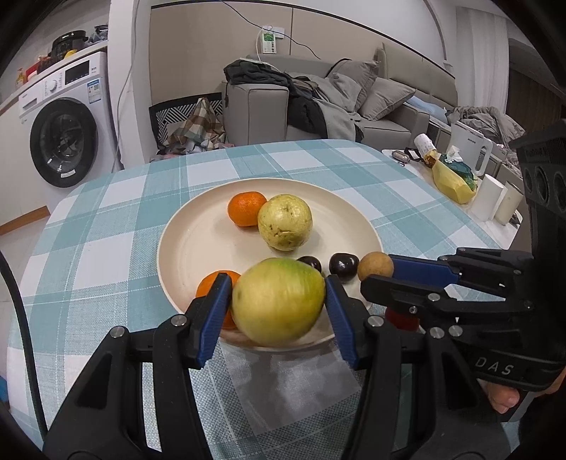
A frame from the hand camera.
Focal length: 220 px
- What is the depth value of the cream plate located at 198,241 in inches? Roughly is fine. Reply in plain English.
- 8 inches from the camera.
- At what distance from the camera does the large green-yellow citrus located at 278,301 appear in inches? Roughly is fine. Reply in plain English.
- Close to 4 inches.
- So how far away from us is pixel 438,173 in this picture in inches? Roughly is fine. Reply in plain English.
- Maybe 20 inches.
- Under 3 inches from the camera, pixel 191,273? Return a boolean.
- False
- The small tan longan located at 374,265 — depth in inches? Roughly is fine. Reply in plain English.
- The depth is 5 inches.
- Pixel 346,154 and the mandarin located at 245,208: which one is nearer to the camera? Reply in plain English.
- It looks like the mandarin located at 245,208 is nearer.
